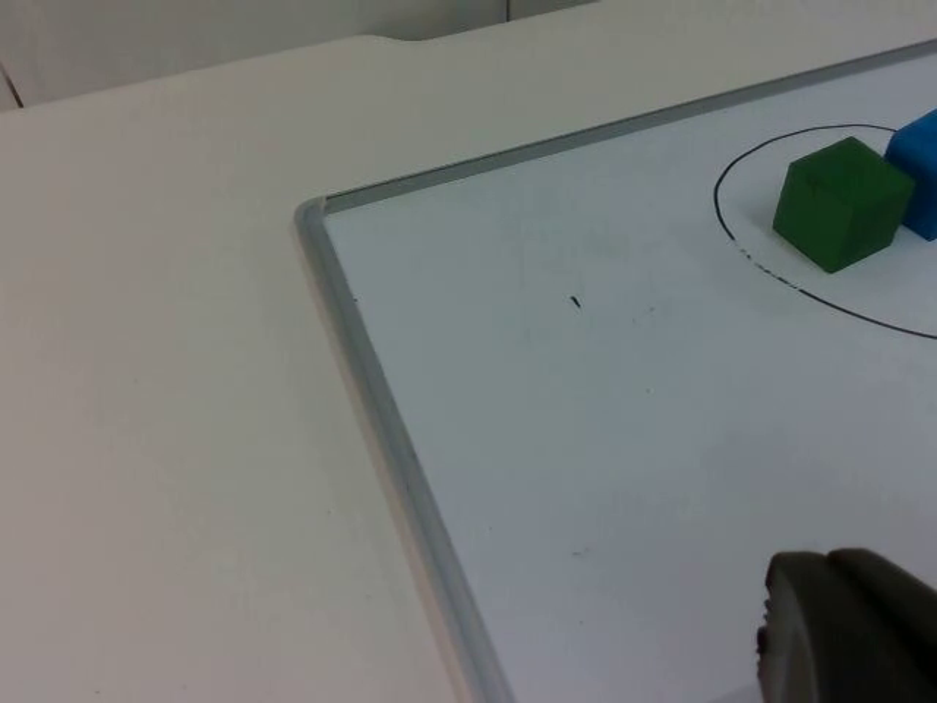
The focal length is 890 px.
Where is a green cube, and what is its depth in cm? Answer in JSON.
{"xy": [844, 196], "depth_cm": 50.0}
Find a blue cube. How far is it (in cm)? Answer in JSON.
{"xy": [912, 150], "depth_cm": 52.5}
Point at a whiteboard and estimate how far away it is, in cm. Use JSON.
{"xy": [633, 402], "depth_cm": 47.6}
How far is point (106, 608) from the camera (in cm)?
41.1
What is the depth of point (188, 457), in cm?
46.4
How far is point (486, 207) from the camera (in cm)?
58.4
